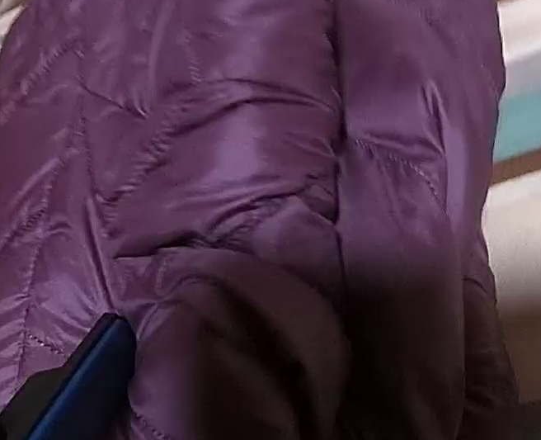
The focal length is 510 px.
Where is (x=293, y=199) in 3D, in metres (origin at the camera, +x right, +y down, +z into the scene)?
(0.005, -0.005, 0.117)

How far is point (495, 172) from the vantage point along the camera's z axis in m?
0.151

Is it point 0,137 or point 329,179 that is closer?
point 329,179

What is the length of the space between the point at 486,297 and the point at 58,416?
107 millimetres

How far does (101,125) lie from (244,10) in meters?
0.058

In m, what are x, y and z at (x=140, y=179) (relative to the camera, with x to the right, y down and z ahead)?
(-0.035, -0.010, 0.134)

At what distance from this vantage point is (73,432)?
3.19 inches

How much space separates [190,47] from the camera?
14.2 centimetres

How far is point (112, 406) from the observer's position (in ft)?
0.309

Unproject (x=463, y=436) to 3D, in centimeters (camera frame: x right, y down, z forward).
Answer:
(4.4, 5.3, 10.8)

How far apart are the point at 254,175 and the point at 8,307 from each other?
0.084 metres

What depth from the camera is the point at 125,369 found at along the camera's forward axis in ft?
0.328

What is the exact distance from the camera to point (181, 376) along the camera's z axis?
9.2 centimetres

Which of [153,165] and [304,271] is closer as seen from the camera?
[304,271]

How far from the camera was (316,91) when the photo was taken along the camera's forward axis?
12.9 cm

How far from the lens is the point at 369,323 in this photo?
10.9cm

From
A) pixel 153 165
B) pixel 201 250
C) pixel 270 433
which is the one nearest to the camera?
pixel 270 433

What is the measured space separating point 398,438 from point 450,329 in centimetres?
2.7

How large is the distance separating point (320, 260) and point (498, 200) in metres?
0.070

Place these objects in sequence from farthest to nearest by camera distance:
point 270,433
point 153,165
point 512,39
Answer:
point 512,39
point 153,165
point 270,433

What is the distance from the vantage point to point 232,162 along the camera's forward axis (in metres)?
0.121
